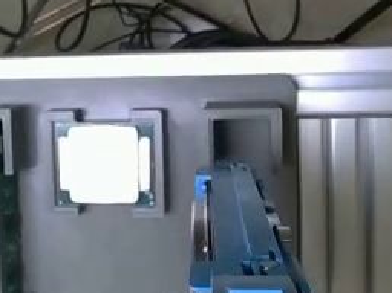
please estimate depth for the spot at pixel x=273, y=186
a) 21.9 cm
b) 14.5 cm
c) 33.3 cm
c
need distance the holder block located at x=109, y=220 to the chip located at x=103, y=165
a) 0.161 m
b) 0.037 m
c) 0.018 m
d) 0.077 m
b
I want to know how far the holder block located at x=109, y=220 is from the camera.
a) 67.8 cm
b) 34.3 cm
b
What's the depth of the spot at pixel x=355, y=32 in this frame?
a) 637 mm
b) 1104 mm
b
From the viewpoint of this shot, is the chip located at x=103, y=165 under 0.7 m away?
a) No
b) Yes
b
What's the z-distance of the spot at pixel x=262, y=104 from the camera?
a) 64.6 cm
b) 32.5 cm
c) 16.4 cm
b
